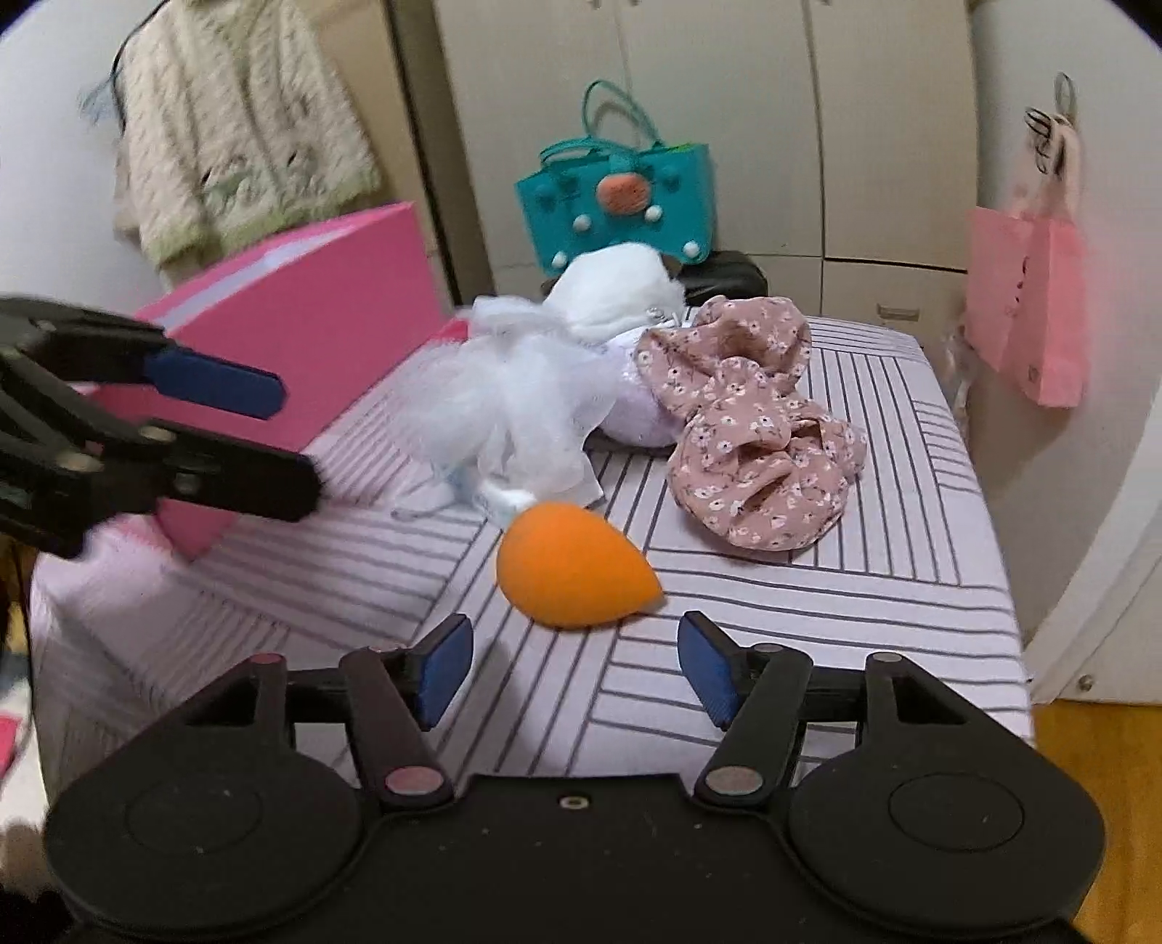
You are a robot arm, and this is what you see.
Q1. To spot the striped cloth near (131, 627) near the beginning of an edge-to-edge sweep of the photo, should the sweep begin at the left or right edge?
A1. Left

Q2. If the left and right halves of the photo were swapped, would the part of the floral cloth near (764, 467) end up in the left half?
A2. Yes

